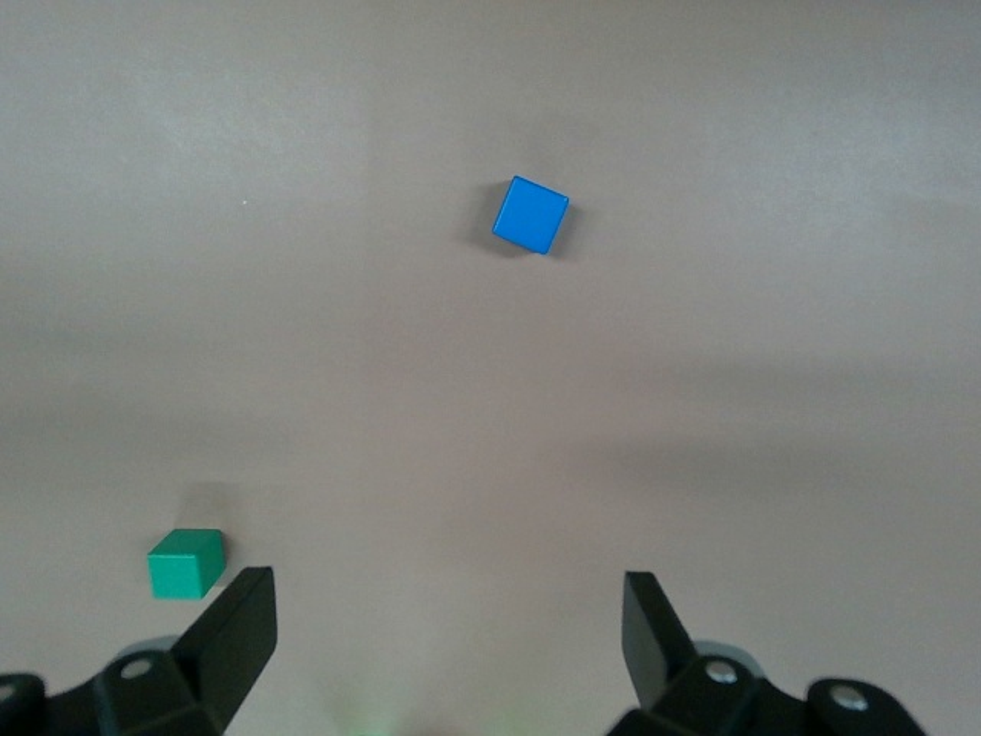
> If the blue block @ (x=532, y=210) drifted to the right in the image, would it gain clearance from the green cube @ (x=186, y=563)?
Yes.
> Filling the blank in 'the blue block @ (x=532, y=210) is to the ___ of the green cube @ (x=186, y=563)', which word makes it true, left or right?
Right.
